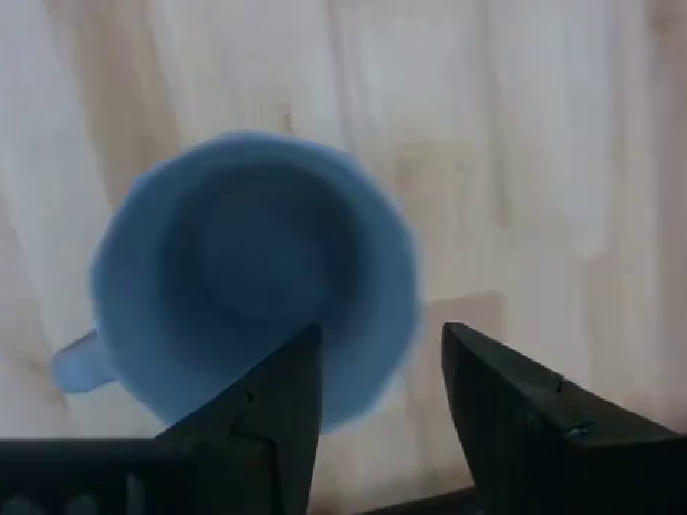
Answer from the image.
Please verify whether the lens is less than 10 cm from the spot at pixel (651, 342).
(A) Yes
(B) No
B
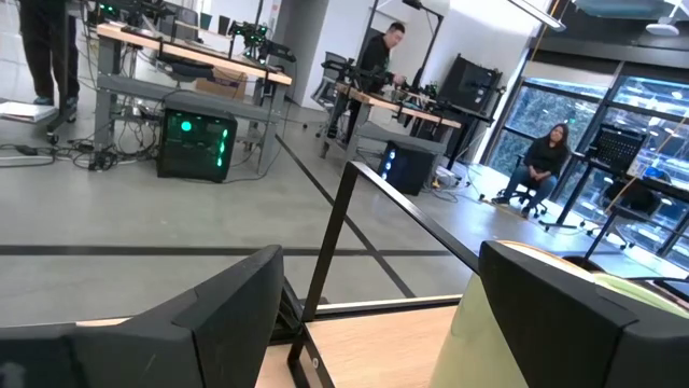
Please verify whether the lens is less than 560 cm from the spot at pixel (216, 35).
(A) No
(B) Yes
B
